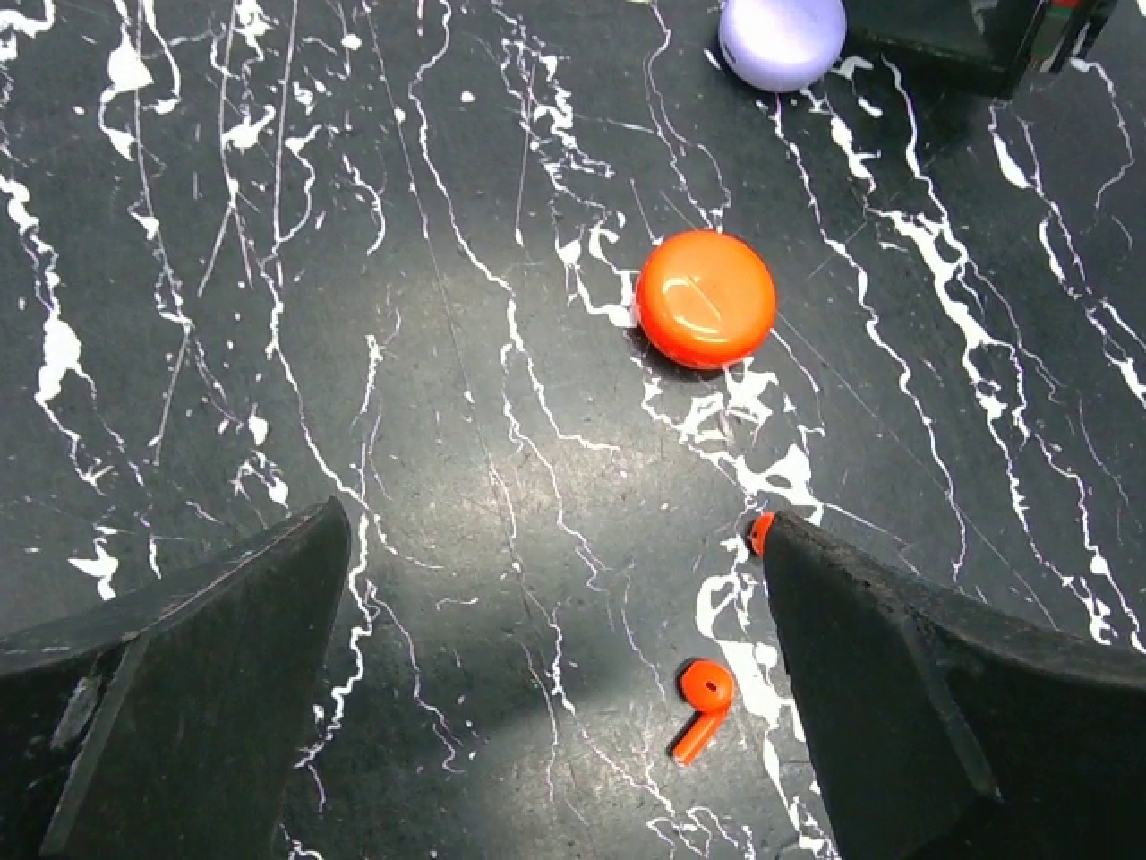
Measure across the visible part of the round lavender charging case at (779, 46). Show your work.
True size ≈ 4.6 cm
Endpoints: (722, 46), (842, 46)
Apparent size = 842 - 722 = 120 px
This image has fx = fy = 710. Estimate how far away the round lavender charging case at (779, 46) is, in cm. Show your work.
Distance = focal length · true size / apparent size = 710 · 4.6 / 120 = 27.2 cm
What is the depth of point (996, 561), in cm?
25.2
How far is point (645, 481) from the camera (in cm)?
24.2
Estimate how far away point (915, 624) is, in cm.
8.6
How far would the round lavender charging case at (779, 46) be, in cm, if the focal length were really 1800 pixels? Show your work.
Distance = focal length · true size / apparent size = 1800 · 4.6 / 120 = 69.0 cm
